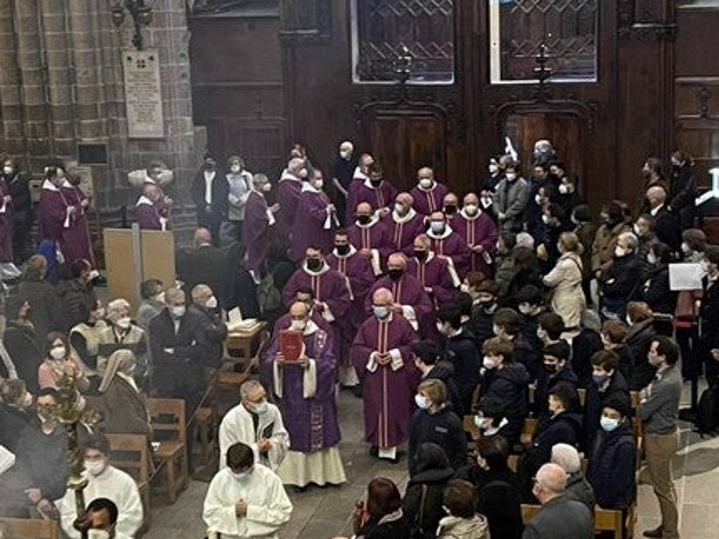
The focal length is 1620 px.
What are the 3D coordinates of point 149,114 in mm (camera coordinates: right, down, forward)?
(-2851, -2104, 21960)

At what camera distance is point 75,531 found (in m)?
9.95

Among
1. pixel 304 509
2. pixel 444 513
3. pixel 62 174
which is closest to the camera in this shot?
pixel 444 513

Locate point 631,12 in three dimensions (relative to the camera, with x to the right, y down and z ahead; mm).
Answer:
(3505, -3314, 20992)

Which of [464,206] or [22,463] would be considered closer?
[22,463]

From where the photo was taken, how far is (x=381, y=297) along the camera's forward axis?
13.8 metres

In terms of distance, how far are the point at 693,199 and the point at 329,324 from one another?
5902 mm

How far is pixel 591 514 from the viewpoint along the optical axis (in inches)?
374

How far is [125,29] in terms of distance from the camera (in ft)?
71.2

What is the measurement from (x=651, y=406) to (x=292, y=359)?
3110 mm

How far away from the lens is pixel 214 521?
9991 millimetres

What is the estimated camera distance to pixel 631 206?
21.7 meters

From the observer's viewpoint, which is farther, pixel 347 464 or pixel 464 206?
pixel 464 206

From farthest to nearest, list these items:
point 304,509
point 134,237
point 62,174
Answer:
1. point 62,174
2. point 134,237
3. point 304,509

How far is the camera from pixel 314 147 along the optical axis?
22.8 meters

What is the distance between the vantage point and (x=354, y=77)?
22.3 metres

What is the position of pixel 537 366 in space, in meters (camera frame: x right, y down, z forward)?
(1.36, 0.74, 12.40)

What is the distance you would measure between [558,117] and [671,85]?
1.56m

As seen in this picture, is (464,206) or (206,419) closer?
(206,419)

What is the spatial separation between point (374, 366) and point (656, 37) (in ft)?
29.4

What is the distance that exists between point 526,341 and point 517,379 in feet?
3.91

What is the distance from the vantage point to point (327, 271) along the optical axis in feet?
49.3

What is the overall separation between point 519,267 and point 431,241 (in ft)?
5.24
